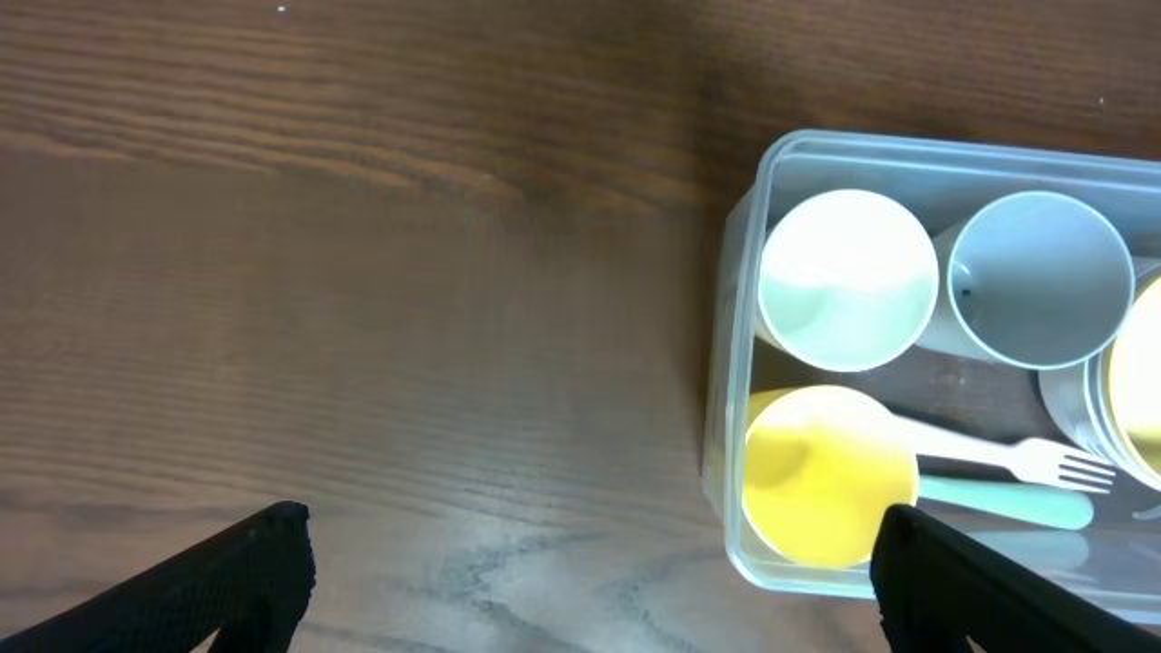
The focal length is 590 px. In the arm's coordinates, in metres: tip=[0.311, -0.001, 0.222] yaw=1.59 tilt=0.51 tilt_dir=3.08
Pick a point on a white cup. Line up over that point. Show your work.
White cup: at (848, 274)
Where the gripper would land: (563, 409)
Error right in the picture ≈ 0.117 m
Error up in the picture ≈ 0.064 m
Picture right, in the arm's axes = (cos(yaw), sin(yaw)) = (cos(1.59), sin(1.59)) = (-0.019, 1.000)
Picture up, in the arm's axes = (-sin(yaw), cos(yaw)) = (-1.000, -0.019)
Move = error right × picture right + error up × picture up = 0.117 × (-0.019, 1.000) + 0.064 × (-1.000, -0.019) = (-0.066, 0.116) m
Goal = tip + move = (0.311, -0.001) + (-0.066, 0.116) = (0.245, 0.115) m
Length of the move = √((-0.066)² + 0.116²) = 0.133 m
Lined up already (within 0.02 m)? 0.133 ≥ 0.02, so no
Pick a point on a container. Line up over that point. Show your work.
Container: at (973, 396)
Where the gripper would land: (563, 409)
Error right in the picture ≈ 0.232 m
Error up in the picture ≈ 0.008 m
Picture right, in the arm's axes = (cos(yaw), sin(yaw)) = (cos(1.59), sin(1.59)) = (-0.019, 1.000)
Picture up, in the arm's axes = (-sin(yaw), cos(yaw)) = (-1.000, -0.019)
Move = error right × picture right + error up × picture up = 0.232 × (-0.019, 1.000) + 0.008 × (-1.000, -0.019) = (-0.012, 0.232) m
Goal = tip + move = (0.311, -0.001) + (-0.012, 0.232) = (0.299, 0.231) m
Length of the move = √((-0.012)² + 0.232²) = 0.232 m
Lined up already (within 0.02 m)? 0.232 ≥ 0.02, so no
